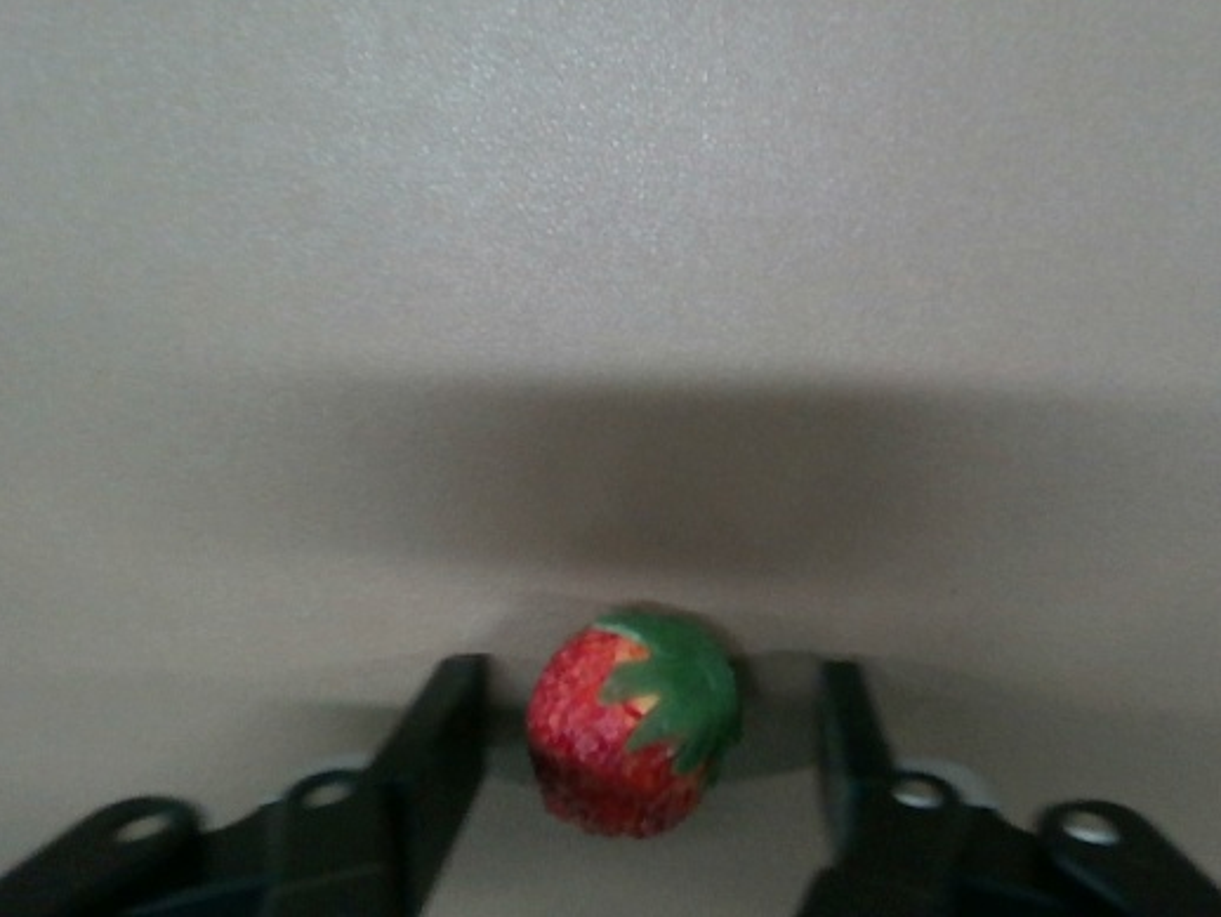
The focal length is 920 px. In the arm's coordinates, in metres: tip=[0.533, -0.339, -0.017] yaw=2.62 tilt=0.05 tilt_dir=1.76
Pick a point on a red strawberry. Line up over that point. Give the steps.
Red strawberry: pixel (632, 717)
Where the gripper would land: (647, 706)
Error right in the image ≈ -0.001 m
Error up in the image ≈ 0.016 m
Image right, in the arm's axes = (cos(yaw), sin(yaw)) = (cos(2.62), sin(2.62)) = (-0.867, 0.498)
Image up, in the arm's axes = (-sin(yaw), cos(yaw)) = (-0.498, -0.867)
Move = error right * image right + error up * image up = -0.001 * (-0.867, 0.498) + 0.016 * (-0.498, -0.867) = (-0.007, -0.014) m
New position = tip + move = (0.533, -0.339) + (-0.007, -0.014) = (0.526, -0.353) m
Distance to move = sqrt((-0.007)^2 + (-0.014)^2) = 0.016 m
Lined up already (within 0.02 m)? 0.016 < 0.02, so yes
